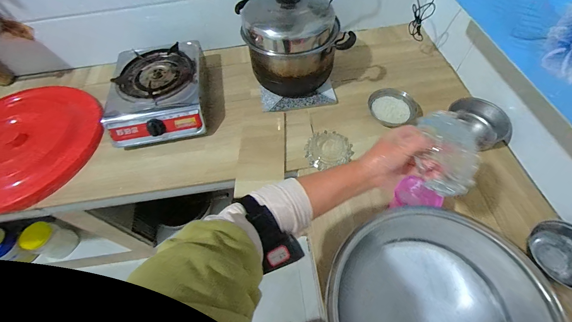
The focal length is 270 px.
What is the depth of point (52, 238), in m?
1.107
